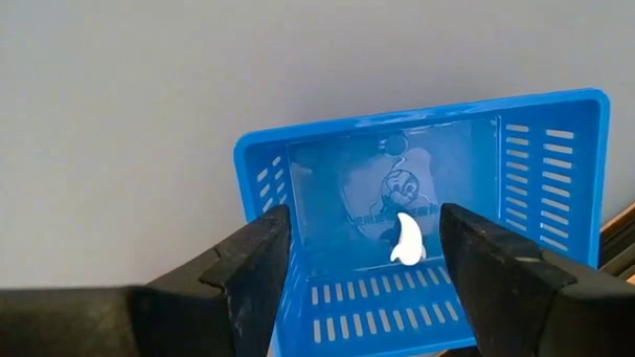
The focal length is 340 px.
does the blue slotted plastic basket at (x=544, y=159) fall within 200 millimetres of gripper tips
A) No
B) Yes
B) Yes

